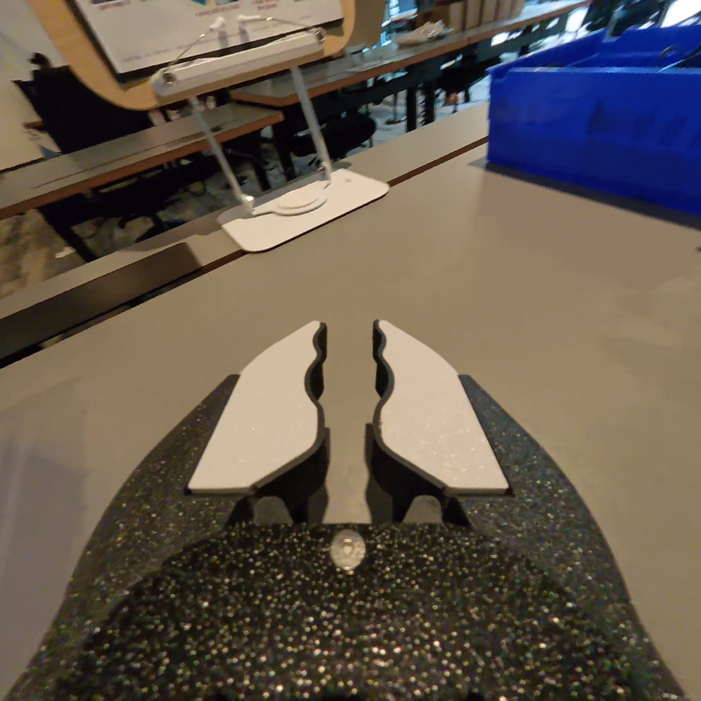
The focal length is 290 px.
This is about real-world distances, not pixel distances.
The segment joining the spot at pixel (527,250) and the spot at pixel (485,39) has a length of 233.4cm.
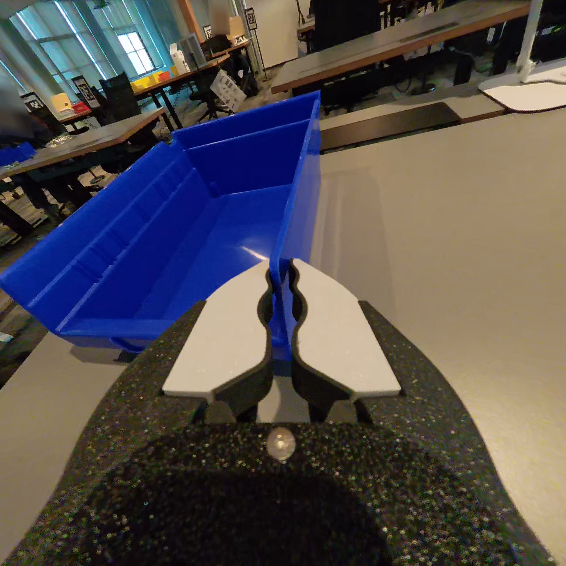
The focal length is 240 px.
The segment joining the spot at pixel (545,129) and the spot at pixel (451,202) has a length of 17.9cm.
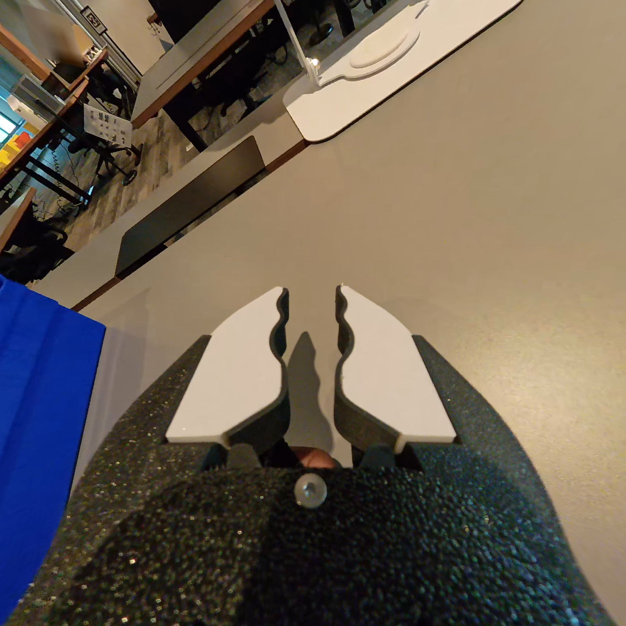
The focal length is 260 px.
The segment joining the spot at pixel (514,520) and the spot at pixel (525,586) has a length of 1.2cm.
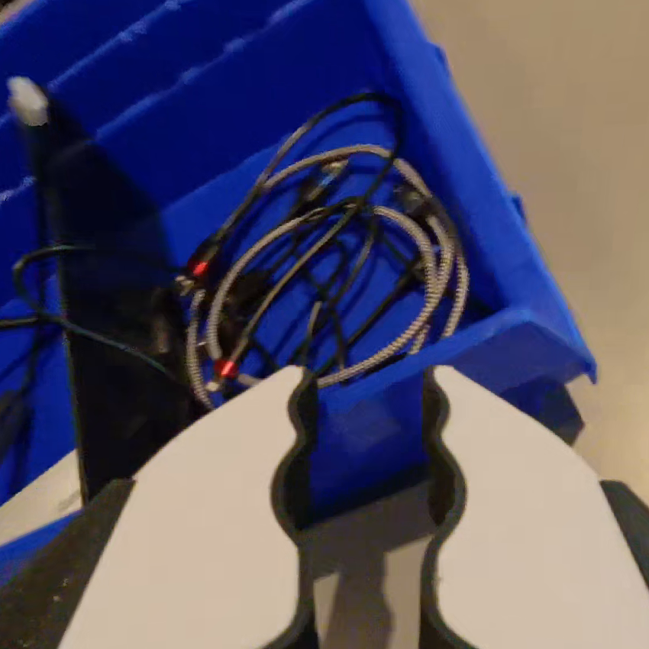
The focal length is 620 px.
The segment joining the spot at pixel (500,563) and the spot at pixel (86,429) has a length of 16.3cm.
